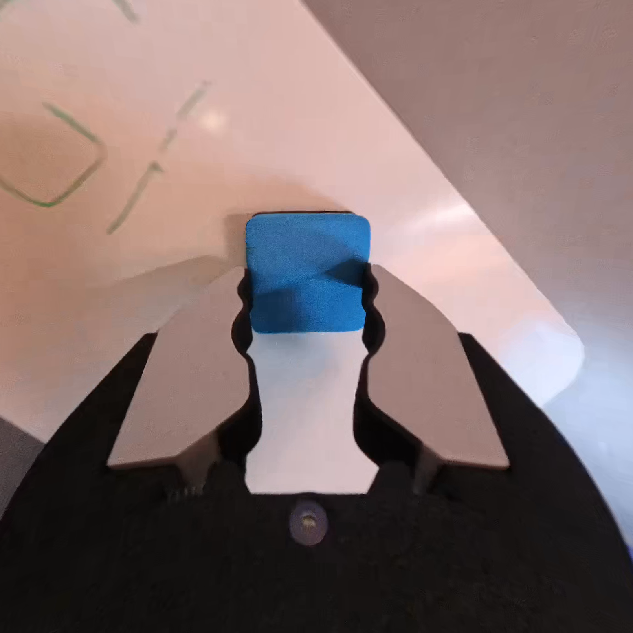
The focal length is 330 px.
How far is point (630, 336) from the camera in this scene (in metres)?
0.186

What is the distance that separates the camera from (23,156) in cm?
12.7

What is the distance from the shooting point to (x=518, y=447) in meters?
0.067

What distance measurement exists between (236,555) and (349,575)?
0.052ft

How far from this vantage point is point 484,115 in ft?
0.458

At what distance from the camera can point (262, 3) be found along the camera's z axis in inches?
4.63

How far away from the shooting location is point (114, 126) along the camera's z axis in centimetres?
12.7

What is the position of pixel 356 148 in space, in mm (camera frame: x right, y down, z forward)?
(18, -75, 139)

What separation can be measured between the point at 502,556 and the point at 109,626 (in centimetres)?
5.2

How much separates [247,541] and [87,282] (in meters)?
0.144

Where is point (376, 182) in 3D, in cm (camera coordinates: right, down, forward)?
(2.7, -6.2, 14.5)

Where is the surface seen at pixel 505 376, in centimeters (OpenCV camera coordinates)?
(4.5, 1.4, 8.1)

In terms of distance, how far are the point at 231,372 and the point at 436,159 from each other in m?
0.130

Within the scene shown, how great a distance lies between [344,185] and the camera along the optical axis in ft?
0.472

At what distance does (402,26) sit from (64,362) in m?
0.214

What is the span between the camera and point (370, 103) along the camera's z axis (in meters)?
0.134

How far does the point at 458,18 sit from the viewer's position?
12.6cm

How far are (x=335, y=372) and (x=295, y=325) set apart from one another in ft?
0.157
